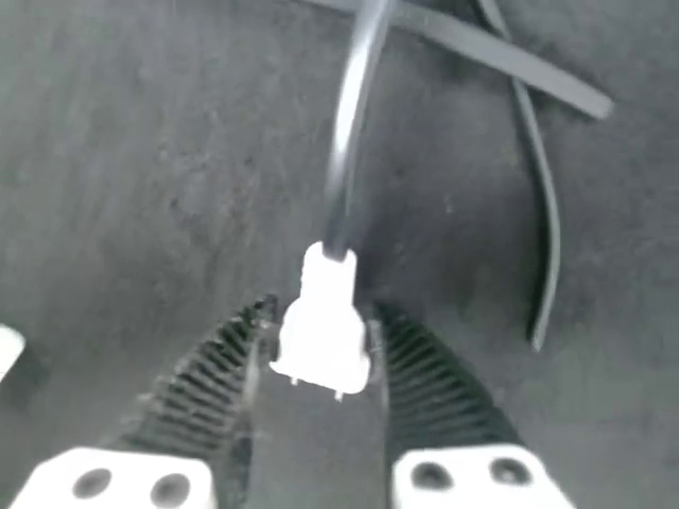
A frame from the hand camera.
Between the small white two-prong plug at (323, 345) and the point at (525, 361), what's closest to the camera? Answer: the small white two-prong plug at (323, 345)
Any idea how far the point at (417, 354) is from the small white two-prong plug at (323, 345)? Report lengths in centimetres. Answer: 2.2 cm
Along the viewing direction, how far away is the point at (115, 72)? Report lengths in centimetres. Answer: 10.4 cm
please estimate depth for the point at (142, 28)
Report lengths in centimetres. Answer: 9.9 cm
Is the point at (628, 178) out past 23 cm from the camera? Reply YES or NO. Answer: NO
Give me the range from the camera to the point at (417, 354). Report lengths in centimetres. Answer: 10.5 cm
